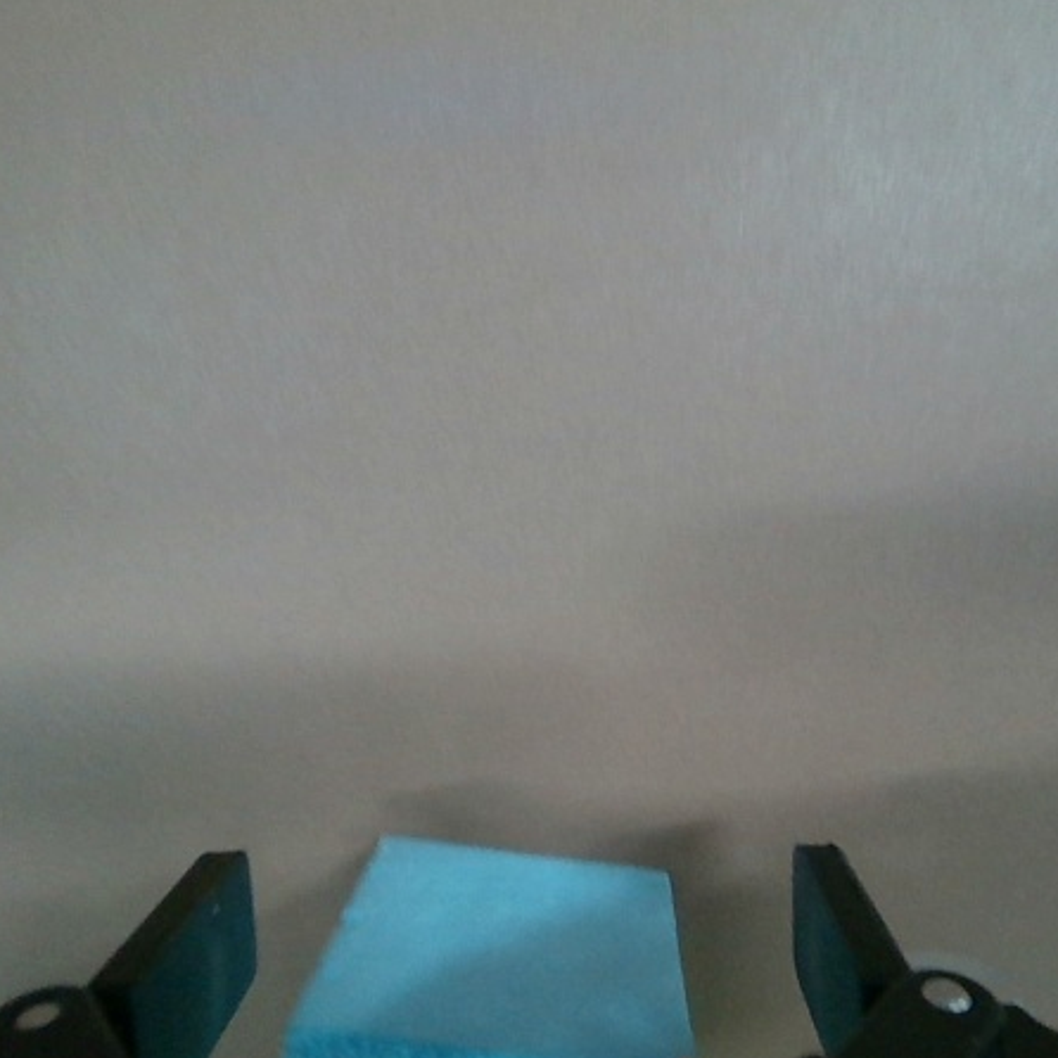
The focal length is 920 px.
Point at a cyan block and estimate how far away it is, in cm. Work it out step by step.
Pixel: (482, 969)
Edge pixels: (321, 965), (679, 965)
Size in pixels = 679 - 321 = 358 px
Physical size ≈ 6.0 cm
Depth = focal length * physical size / size in pixels = 920 * 6.0 / 358 = 15.4 cm
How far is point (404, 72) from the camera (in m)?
0.175
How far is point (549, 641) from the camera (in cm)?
18.4
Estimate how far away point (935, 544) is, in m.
0.182
